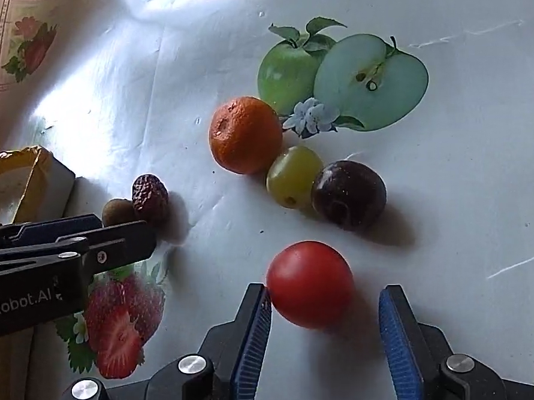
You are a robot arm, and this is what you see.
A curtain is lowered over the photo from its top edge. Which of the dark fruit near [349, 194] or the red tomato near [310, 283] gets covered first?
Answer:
the dark fruit
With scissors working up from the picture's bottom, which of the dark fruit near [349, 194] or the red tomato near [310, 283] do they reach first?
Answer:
the red tomato
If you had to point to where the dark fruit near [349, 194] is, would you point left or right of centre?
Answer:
right
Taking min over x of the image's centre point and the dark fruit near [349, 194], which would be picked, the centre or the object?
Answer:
the centre
